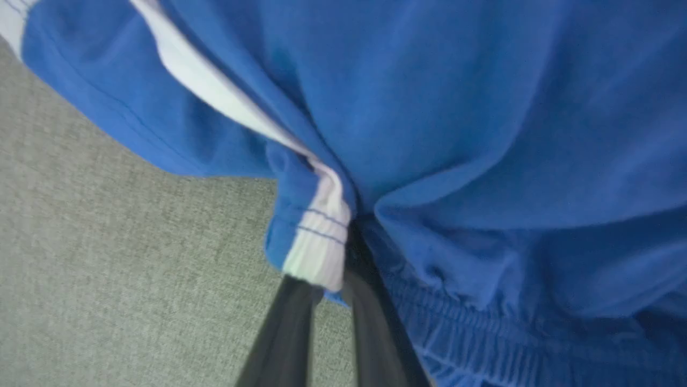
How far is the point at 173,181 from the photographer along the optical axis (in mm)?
106

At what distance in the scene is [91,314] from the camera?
0.116m

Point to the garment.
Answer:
[482,107]

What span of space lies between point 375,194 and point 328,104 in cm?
3.1

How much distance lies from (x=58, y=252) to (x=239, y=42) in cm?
13.1

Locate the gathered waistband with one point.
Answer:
(482, 333)

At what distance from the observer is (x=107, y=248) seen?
112 mm

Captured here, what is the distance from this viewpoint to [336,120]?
0.077 m

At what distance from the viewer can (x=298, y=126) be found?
7.7cm

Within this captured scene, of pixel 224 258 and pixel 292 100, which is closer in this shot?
pixel 292 100

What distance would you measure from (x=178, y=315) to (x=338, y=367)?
71 mm

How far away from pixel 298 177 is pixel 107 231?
9.8cm

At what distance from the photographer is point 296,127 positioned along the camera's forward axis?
0.252ft

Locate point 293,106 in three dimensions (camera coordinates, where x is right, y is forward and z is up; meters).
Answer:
(-0.014, 0.077, 0.023)

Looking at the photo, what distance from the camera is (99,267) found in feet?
0.371

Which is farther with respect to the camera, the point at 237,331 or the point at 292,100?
the point at 237,331

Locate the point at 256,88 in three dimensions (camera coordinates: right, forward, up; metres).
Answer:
(-0.025, 0.077, 0.028)

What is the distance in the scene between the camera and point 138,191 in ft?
0.354
